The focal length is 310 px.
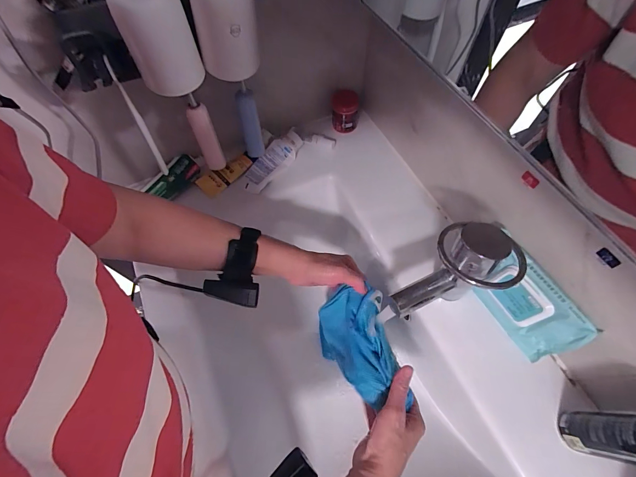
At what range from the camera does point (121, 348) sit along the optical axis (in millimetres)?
245

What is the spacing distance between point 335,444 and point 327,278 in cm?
30.8

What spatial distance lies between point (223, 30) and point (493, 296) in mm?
460

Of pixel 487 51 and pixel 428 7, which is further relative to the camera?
pixel 487 51

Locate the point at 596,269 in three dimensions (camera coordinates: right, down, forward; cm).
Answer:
(29.5, 3.3, 32.9)

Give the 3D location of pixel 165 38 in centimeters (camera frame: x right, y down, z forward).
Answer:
(-14.2, -18.7, 29.1)

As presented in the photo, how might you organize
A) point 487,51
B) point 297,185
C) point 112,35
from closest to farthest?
point 112,35 < point 297,185 < point 487,51

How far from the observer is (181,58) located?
1.033 ft

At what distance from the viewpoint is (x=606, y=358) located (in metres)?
0.354

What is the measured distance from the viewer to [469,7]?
0.575m

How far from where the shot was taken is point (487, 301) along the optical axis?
436mm

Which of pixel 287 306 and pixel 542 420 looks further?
pixel 287 306

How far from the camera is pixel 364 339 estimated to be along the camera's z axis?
1.298 feet

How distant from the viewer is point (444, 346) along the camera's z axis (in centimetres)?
47.8

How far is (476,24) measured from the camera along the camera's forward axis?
0.617 meters

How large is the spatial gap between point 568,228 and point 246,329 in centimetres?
49.9

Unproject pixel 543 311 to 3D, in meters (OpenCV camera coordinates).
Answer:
(0.276, 0.089, 0.382)

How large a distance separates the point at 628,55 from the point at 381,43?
294mm

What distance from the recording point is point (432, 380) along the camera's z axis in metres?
0.497

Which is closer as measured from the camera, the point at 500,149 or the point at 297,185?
the point at 500,149

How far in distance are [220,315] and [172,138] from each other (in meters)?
0.321

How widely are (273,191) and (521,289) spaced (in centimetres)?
40.8

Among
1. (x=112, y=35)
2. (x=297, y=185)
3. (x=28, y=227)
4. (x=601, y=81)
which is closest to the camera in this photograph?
(x=28, y=227)
